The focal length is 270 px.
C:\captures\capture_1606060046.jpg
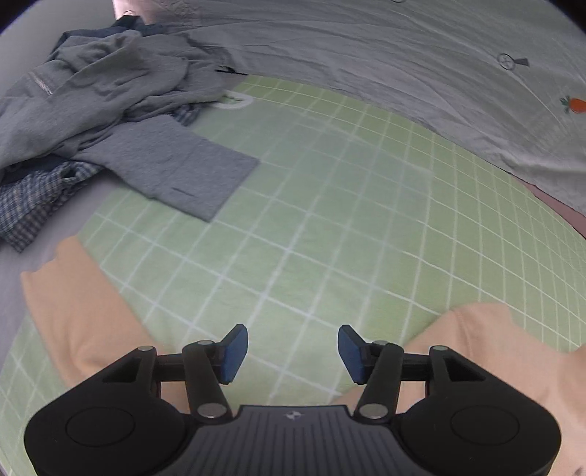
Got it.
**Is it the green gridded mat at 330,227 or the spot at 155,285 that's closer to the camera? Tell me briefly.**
The closer one is the spot at 155,285.

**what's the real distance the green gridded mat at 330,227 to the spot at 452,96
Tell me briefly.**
Just about 33.0 centimetres.

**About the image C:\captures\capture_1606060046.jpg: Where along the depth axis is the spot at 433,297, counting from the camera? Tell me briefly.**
It's roughly 22.2 centimetres from the lens.

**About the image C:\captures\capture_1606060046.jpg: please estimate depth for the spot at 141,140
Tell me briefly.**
That's 26.2 centimetres.

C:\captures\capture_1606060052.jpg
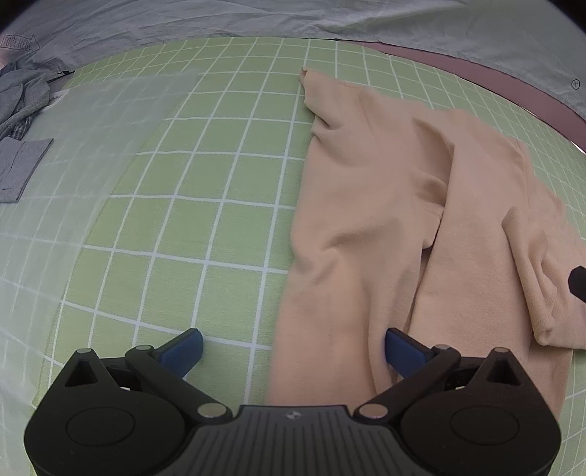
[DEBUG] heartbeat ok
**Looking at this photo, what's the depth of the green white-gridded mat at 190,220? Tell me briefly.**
It's about 17.8 centimetres away.

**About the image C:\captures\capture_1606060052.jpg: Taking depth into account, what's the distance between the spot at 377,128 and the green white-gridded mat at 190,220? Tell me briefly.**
They're about 16.7 centimetres apart.

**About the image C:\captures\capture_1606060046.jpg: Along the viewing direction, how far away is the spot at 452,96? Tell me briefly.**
That's 31.6 centimetres.

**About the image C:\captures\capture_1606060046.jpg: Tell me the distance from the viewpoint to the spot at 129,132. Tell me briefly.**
The spot at 129,132 sits about 25.8 centimetres away.

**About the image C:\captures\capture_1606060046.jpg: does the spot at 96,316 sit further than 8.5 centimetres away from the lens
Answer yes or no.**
Yes

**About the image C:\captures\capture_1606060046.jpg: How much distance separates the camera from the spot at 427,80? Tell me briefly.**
It's 32.0 centimetres away.

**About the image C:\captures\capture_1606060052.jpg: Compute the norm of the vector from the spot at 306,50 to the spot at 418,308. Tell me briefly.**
Around 34.2 centimetres, point to point.

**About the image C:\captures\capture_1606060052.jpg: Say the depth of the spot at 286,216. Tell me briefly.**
The spot at 286,216 sits about 18.1 centimetres away.

